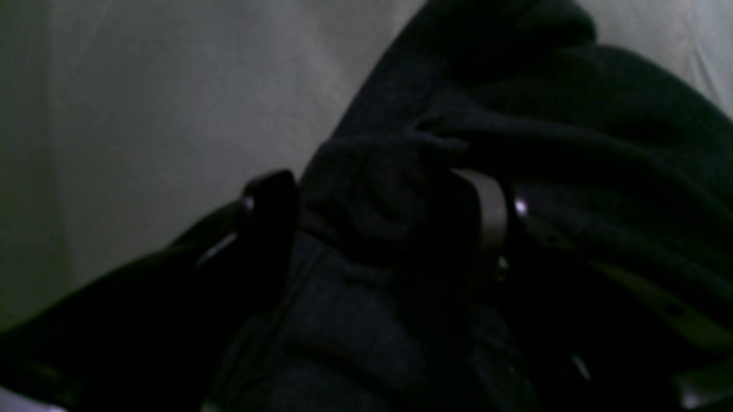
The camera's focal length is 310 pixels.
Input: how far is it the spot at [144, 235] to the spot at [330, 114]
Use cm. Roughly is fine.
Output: 8 centimetres
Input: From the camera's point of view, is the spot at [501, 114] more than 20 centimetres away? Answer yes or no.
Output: no
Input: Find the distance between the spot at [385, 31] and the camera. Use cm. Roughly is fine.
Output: 13 centimetres
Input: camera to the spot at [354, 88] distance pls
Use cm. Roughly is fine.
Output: 12 centimetres
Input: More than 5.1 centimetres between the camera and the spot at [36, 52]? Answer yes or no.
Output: yes
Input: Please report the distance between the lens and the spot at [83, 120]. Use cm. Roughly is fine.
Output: 12 centimetres
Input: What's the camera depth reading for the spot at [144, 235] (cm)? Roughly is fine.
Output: 12 centimetres
